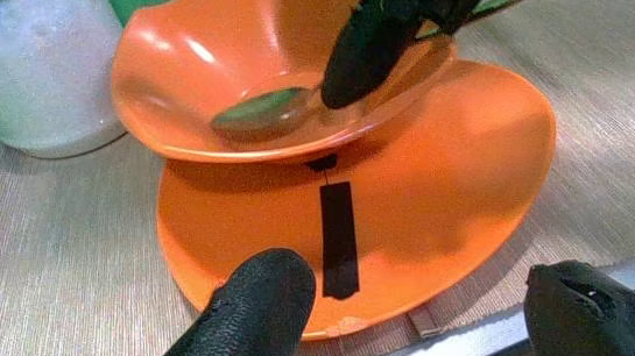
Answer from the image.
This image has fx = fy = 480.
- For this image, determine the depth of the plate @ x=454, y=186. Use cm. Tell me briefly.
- In this image, the depth of the plate @ x=454, y=186 is roughly 25.0 cm.
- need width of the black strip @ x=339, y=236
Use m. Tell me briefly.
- Edge to edge, the black strip @ x=339, y=236 spans 0.016 m.
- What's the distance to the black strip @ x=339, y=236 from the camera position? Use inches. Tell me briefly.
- In this image, the depth of the black strip @ x=339, y=236 is roughly 9.4 in.
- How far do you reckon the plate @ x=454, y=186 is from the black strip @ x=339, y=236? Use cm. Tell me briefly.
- The 3D distance between the plate @ x=454, y=186 and the black strip @ x=339, y=236 comes to 6.6 cm.
